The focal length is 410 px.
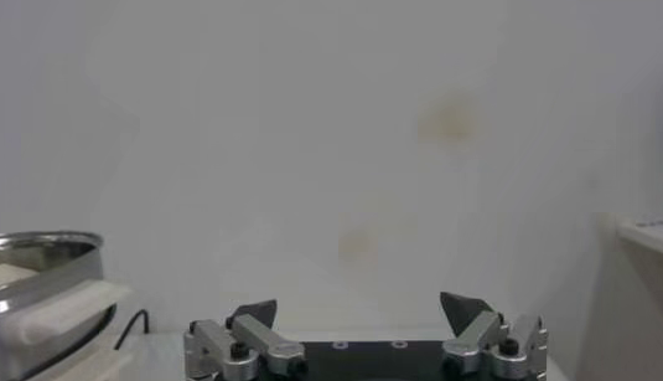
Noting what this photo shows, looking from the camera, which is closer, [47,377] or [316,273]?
[47,377]

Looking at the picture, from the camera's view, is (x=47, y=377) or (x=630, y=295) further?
(x=630, y=295)

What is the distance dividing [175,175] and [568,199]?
1.966 feet

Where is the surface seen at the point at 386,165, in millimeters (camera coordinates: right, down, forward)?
(82, -36, 613)

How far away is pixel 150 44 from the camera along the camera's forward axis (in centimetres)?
61.1

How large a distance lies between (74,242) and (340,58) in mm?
413

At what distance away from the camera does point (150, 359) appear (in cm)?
59.9

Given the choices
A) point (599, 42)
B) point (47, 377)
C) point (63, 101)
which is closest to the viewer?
point (47, 377)

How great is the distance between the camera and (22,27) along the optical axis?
62.4 cm

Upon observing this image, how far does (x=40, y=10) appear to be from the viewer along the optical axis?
2.026 feet

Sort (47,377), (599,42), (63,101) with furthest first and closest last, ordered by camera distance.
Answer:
(63,101) → (599,42) → (47,377)

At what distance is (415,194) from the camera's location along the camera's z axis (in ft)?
2.021

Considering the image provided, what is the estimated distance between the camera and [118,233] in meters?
0.661

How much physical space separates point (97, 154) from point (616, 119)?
781mm

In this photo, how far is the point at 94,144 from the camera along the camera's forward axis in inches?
25.26

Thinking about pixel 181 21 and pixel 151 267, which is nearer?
pixel 181 21

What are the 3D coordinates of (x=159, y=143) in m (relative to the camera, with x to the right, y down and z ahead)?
(-0.263, -0.071, 0.632)

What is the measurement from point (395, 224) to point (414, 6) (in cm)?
31.1

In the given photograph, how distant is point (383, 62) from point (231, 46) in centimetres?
22.1

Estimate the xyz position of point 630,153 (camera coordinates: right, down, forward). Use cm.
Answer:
(43.8, -5.4, 58.6)

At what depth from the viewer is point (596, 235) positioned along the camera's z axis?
1.987 ft

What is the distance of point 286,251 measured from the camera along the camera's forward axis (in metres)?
0.642

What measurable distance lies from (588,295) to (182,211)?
0.650m
